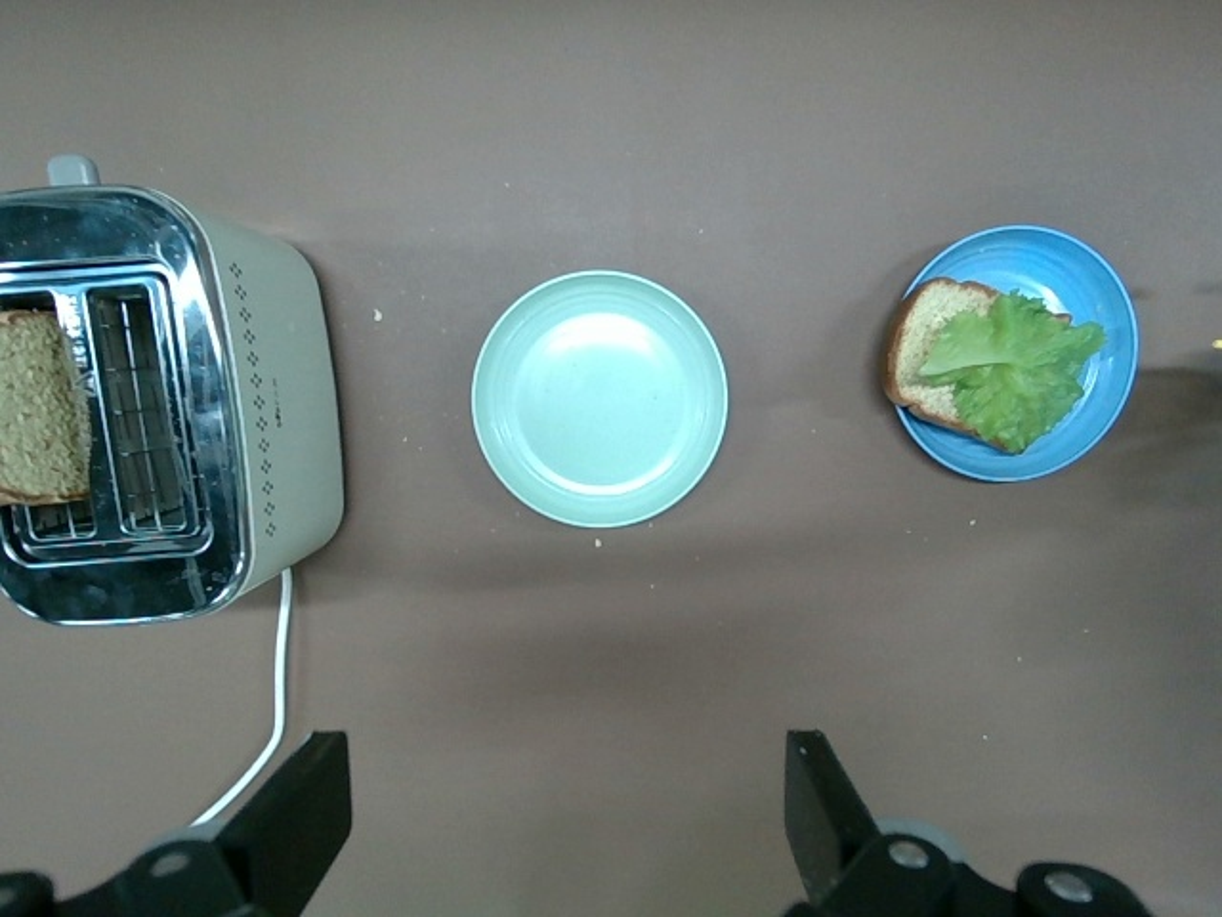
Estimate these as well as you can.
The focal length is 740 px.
The camera sees the toaster at 268,409 at a depth of 45.8 centimeters.
The estimated width of the pale green plate at 600,396 is 19.8 centimeters.
The pale green plate at 600,396 and the green lettuce leaf at 1014,360 sit about 30.9 centimeters from each other.
From the lens, the pale green plate at 600,396 is about 58.7 centimeters away.
